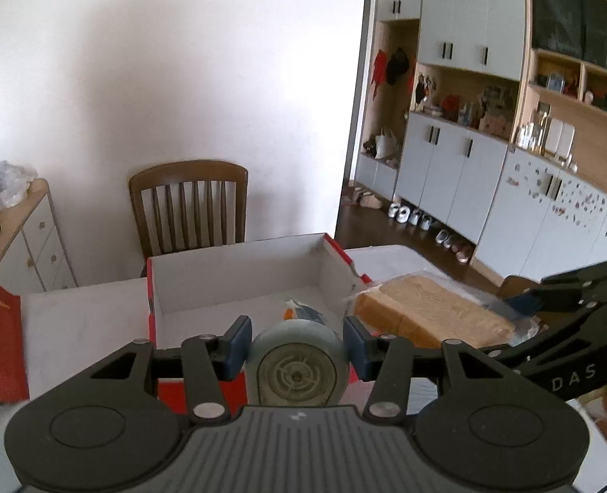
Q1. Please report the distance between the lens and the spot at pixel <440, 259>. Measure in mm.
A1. I'd estimate 2131 mm.

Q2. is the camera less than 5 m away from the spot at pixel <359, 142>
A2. yes

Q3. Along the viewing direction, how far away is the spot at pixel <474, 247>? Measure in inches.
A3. Around 81 in.

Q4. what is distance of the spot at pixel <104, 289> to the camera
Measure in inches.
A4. Approximately 18 in.

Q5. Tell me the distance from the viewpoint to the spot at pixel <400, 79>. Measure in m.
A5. Around 2.55 m.

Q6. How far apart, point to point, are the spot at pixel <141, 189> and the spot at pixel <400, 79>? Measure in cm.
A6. Looks like 268 cm.

